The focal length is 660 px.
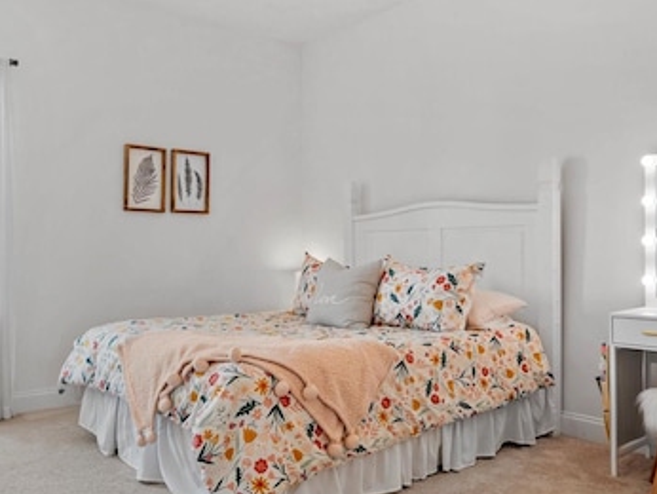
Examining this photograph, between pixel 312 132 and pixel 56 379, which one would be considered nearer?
pixel 56 379

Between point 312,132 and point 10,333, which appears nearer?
point 10,333

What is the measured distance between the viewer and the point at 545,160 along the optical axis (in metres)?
3.85

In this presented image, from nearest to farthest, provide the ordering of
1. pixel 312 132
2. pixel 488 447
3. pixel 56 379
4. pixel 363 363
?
pixel 363 363
pixel 488 447
pixel 56 379
pixel 312 132

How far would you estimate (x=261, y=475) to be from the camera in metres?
2.31

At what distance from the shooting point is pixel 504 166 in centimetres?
415

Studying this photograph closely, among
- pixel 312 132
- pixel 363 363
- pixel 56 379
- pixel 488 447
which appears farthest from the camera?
pixel 312 132

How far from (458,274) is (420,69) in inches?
66.0

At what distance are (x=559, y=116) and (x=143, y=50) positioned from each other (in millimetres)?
2800

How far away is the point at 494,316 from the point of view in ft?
12.1

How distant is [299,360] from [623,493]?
5.04ft

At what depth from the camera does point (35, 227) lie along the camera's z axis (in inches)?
159

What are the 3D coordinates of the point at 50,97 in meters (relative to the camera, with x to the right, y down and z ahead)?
(-1.81, -0.97, 4.12)

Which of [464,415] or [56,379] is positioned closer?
[464,415]

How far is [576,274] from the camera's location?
150 inches

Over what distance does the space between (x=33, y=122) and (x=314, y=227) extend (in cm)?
232

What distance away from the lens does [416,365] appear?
299cm

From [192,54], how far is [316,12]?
96 centimetres

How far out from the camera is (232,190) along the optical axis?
5079mm

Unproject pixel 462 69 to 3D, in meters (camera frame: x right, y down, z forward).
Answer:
(0.85, -1.15, 4.36)

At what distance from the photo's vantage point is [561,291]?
3.85 m

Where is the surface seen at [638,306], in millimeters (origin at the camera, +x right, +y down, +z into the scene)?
(1591, 311, 3543)

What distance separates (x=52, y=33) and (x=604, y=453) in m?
4.08
